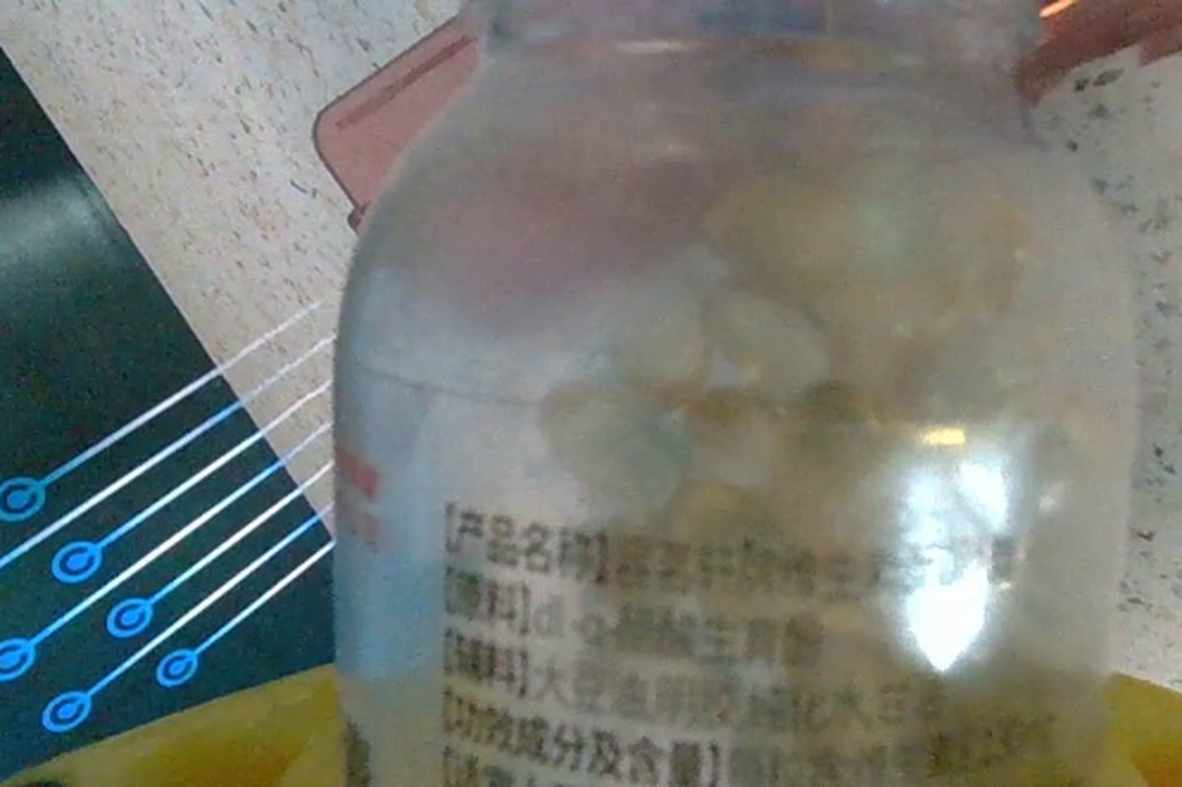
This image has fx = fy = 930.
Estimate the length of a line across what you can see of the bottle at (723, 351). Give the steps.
Actual size ~ 5.0 cm
Opposite edges: (338, 351), (1130, 351)
Size in the image = 1130 - 338 = 792 px
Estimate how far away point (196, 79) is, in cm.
21.8
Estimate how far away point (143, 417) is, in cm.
37.6
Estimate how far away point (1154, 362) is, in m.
0.098
